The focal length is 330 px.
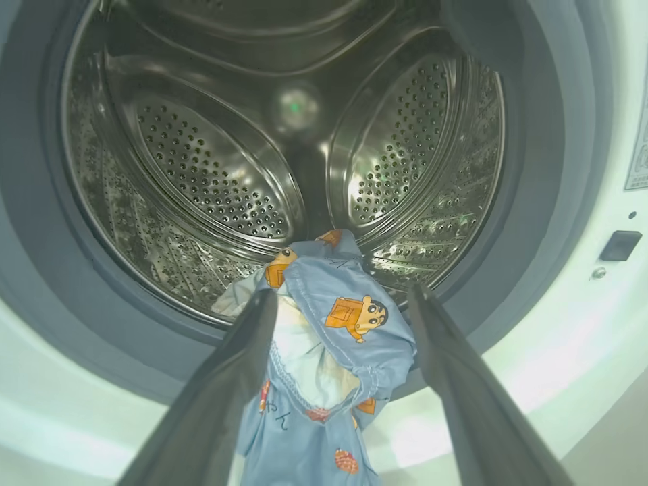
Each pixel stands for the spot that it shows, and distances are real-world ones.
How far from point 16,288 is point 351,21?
424mm

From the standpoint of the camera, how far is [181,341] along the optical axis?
10.28 inches

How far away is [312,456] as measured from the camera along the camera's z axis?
231 mm

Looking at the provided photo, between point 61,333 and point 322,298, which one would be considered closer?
point 61,333

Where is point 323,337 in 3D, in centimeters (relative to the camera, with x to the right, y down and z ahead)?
(0.0, 7.0, 23.9)

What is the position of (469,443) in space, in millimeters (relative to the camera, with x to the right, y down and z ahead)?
(28, 38, 58)

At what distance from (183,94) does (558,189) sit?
46.5 cm

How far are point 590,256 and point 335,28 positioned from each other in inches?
15.16

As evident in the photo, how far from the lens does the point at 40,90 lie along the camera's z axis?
0.17 m

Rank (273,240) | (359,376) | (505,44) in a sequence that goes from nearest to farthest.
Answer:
(505,44)
(359,376)
(273,240)

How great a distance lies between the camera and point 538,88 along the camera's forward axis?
0.16 meters

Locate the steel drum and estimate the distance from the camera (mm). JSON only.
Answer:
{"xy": [210, 169], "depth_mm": 523}

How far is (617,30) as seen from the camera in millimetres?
133

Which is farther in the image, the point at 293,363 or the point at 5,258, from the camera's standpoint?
the point at 293,363

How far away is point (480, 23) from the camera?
0.521ft

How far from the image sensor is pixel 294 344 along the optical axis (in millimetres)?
246

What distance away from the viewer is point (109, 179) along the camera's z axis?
0.42 metres

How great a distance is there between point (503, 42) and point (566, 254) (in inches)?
5.20
